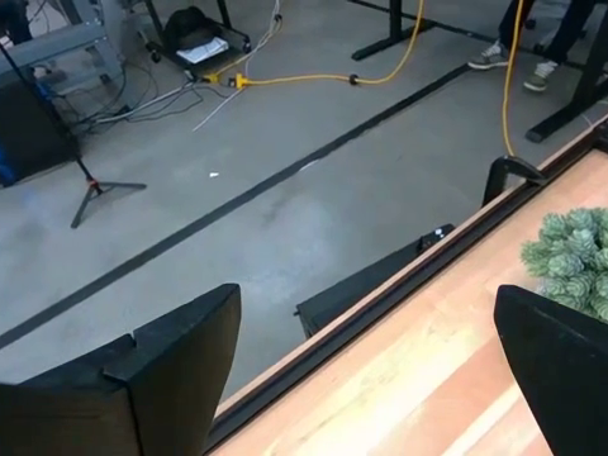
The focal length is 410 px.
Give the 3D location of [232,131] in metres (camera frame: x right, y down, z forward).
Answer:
(-0.413, -0.562, 2.401)

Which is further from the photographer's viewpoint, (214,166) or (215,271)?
(214,166)

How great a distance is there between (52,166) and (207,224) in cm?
114.8

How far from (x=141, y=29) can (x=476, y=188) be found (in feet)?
9.15

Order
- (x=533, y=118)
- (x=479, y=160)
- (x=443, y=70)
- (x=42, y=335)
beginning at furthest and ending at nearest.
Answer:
(x=443, y=70) > (x=533, y=118) > (x=479, y=160) > (x=42, y=335)

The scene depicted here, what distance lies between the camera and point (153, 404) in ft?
0.22

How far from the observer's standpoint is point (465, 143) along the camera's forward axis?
2050 mm

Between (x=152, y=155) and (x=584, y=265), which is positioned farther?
(x=152, y=155)

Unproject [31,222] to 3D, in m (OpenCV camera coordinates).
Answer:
(-1.344, -0.028, 2.059)

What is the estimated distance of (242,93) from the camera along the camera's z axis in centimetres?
269.2

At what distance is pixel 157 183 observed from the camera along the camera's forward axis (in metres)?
2.16

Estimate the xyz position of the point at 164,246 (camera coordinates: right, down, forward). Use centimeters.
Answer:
(-61.7, 8.1, 183.6)

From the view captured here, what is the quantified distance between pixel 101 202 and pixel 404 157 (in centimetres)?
153.8

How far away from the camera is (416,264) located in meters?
0.53

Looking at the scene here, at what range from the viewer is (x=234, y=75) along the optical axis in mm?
2855

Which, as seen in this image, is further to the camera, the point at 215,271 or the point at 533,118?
the point at 533,118

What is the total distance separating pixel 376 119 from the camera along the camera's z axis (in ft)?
7.54

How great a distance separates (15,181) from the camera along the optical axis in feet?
7.59

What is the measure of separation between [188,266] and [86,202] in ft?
2.41

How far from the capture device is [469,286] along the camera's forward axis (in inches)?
19.89

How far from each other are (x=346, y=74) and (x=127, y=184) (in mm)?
1532

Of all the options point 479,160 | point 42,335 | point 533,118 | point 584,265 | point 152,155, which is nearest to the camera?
point 584,265

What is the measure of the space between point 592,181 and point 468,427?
43.4cm
